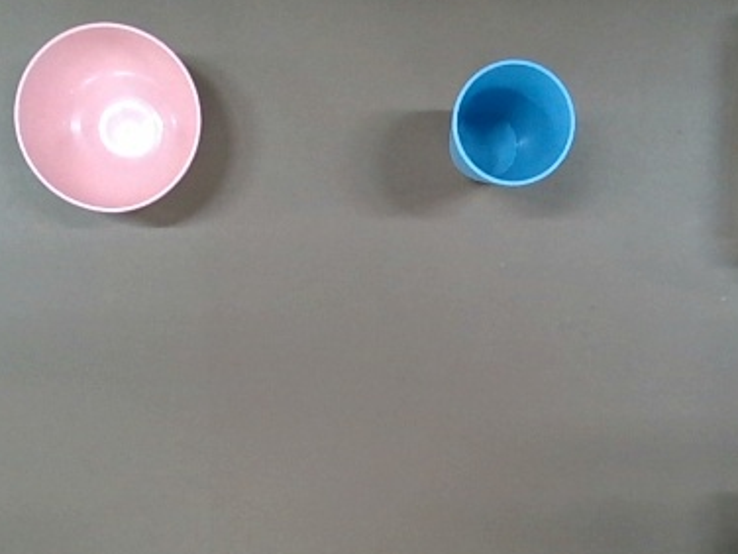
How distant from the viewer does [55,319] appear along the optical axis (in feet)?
2.008

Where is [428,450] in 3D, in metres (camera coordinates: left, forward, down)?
(-0.050, 0.624, 0.145)

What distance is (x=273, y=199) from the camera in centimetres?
61.7

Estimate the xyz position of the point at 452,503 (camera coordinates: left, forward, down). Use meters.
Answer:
(-0.070, 0.625, 0.191)

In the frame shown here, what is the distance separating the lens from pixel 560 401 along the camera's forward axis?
0.628 m

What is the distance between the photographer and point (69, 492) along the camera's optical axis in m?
0.614

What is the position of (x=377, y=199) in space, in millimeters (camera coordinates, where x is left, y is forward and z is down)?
(-7, 620, -61)

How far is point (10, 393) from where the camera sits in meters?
0.611

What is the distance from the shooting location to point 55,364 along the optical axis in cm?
61.2

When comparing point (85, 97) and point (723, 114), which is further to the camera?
point (723, 114)

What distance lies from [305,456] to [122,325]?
0.184 metres

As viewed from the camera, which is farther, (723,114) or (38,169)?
(723,114)

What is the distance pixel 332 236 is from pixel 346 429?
158mm

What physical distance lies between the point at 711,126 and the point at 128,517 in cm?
57.7

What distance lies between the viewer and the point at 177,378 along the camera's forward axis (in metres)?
0.616

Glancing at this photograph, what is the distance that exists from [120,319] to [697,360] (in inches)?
18.82

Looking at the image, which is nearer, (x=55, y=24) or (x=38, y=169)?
(x=38, y=169)

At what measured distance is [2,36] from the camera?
23.90 inches

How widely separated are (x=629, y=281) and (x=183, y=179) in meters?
0.372

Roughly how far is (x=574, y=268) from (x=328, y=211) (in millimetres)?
206

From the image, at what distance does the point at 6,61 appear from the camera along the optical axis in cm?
60.8
